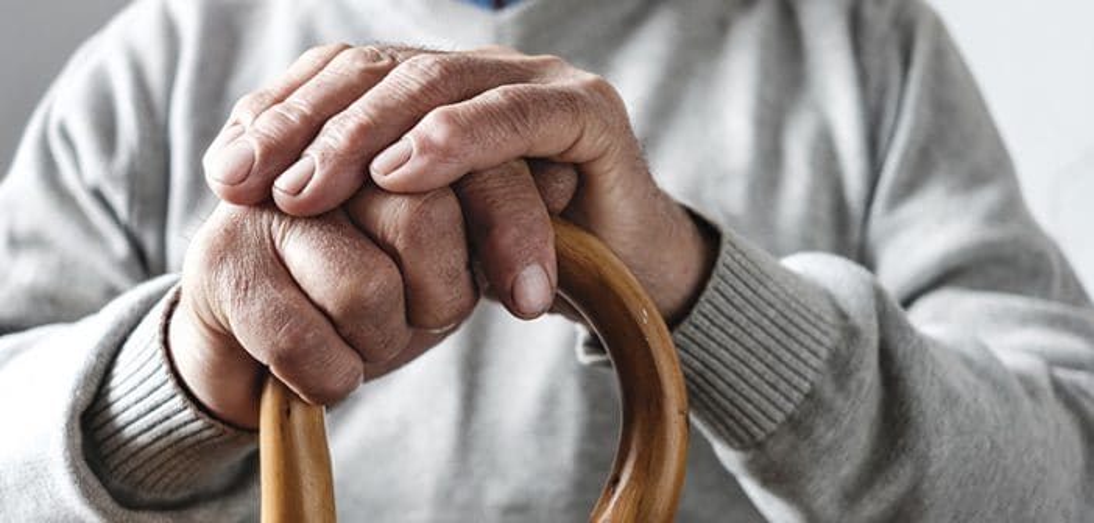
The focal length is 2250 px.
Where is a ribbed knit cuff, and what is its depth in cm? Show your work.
Pixel: (753, 343)
Opposite edges: (734, 447), (769, 256)
Size in pixels = sqrt((769 - 734)**2 + (447 - 256)**2) = 194 px
Physical size ~ 7.5 cm
Depth = focal length * physical size / size in pixels = 2250 * 7.5 / 194 = 87.0 cm
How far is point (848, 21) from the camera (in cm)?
112.7
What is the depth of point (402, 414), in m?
1.056
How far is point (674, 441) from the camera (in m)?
0.707
